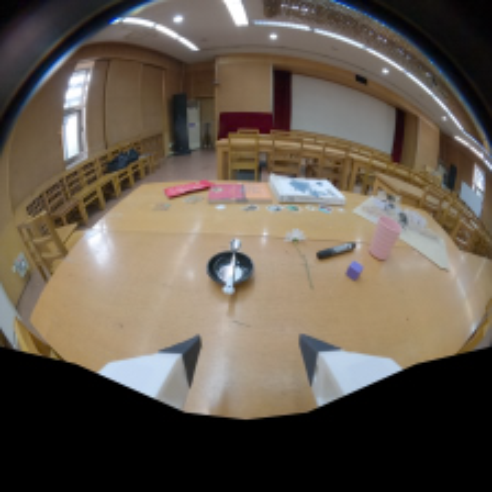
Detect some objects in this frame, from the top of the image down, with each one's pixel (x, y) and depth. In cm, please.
wooden chair: [288, 143], 215.9 cm
wooden chair: [242, 148], 210.6 cm
wooden chair: [332, 165], 251.6 cm
red packet: [189, 187], 75.8 cm
white book: [286, 189], 70.1 cm
orange book: [255, 192], 70.6 cm
pink book: [216, 192], 70.5 cm
pink cup: [387, 231], 38.7 cm
white flower: [295, 236], 48.6 cm
silver spoon: [236, 244], 40.9 cm
black marker: [343, 249], 44.7 cm
black bowl: [218, 266], 39.1 cm
purple cube: [354, 269], 37.2 cm

